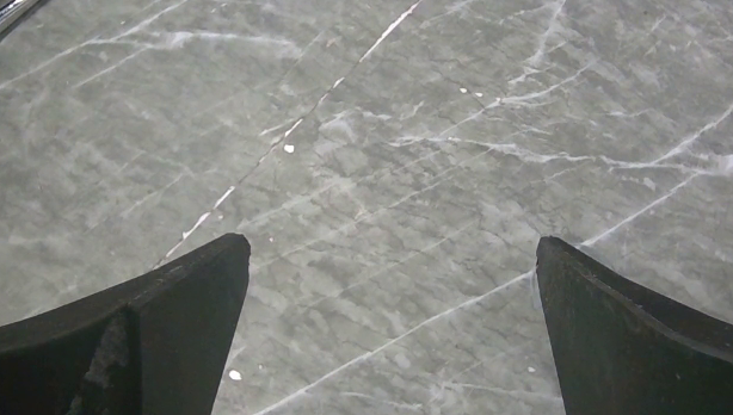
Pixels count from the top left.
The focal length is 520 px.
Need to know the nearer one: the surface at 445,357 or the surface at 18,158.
The surface at 445,357

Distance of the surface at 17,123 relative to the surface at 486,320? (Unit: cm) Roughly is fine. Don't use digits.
Thirty-four centimetres

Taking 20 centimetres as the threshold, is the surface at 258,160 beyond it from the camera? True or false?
True

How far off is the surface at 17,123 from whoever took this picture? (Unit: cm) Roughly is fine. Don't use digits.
Thirty-eight centimetres

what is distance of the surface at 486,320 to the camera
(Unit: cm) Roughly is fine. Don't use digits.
Thirty centimetres

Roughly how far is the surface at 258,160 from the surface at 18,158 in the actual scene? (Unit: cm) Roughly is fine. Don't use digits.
Seventeen centimetres

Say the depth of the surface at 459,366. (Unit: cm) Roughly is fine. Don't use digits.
Thirty centimetres

